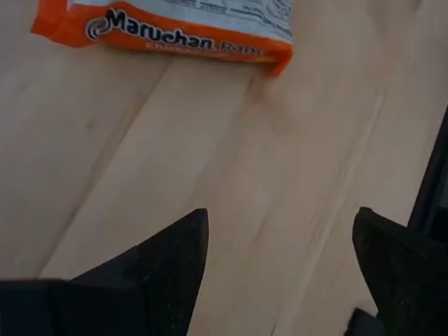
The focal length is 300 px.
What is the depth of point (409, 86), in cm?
23.4
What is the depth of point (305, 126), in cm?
20.2
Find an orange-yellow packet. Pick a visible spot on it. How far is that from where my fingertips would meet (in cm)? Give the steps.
Where the fingertips would meet: pixel (284, 224), depth ~ 11.0 cm
Orange-yellow packet: pixel (224, 29), depth ~ 15.6 cm
Ahead = object depth - fingertip depth = 15.6 - 11.0 = 4.6 cm
Right of the fingertips ~ -2.7 cm
Down from the fingertips ~ -9.2 cm
Distance = sqrt(ahead**2 + right**2 + down**2) = sqrt(4.6**2 + (-2.7)**2 + (-9.2)**2) = 10.6 cm
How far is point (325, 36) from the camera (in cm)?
21.2
